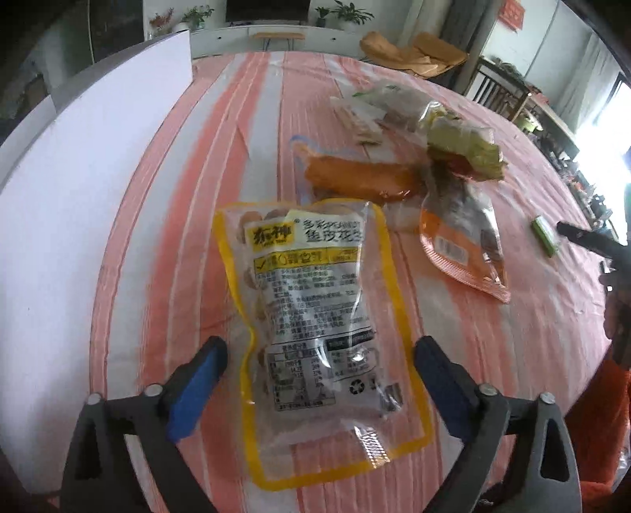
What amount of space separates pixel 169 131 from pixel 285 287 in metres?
0.27

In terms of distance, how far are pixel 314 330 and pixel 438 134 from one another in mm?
208

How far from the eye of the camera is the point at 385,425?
0.12m

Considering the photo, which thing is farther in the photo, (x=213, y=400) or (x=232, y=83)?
(x=232, y=83)

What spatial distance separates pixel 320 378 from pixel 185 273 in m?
0.11

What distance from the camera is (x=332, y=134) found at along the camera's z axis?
0.810 feet

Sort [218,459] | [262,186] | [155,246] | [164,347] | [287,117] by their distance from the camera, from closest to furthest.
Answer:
[218,459] → [164,347] → [155,246] → [262,186] → [287,117]

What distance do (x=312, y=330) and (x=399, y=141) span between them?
24.7 centimetres

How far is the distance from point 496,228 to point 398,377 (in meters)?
0.17

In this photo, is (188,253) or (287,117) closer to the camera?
(188,253)

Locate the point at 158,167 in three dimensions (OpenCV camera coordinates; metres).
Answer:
(-0.162, -0.105, 0.191)

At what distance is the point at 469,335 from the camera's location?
0.15 m

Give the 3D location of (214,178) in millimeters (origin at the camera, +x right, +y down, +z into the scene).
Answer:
(-92, -81, 190)

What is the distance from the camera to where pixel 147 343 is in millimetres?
123

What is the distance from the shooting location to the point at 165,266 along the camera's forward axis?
14.8 cm

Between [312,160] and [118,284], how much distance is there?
0.18m

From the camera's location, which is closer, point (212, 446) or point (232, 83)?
point (212, 446)

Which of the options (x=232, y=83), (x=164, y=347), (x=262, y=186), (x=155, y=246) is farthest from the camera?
(x=232, y=83)

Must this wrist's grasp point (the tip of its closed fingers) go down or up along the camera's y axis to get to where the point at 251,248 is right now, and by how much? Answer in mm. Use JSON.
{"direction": "up", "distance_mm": 46}

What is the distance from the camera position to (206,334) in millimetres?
133

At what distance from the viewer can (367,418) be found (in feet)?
0.38

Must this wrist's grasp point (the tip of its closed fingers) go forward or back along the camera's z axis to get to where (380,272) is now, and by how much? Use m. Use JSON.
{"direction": "forward", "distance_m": 0.027}

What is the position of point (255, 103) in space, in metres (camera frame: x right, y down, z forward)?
(-0.086, -0.232, 0.272)

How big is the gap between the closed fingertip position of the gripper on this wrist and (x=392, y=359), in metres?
0.05

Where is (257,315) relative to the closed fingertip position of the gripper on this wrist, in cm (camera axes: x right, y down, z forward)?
(-3.0, -1.2, -1.2)

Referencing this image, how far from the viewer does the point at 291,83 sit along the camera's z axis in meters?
0.32

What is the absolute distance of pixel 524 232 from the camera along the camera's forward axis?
0.806ft
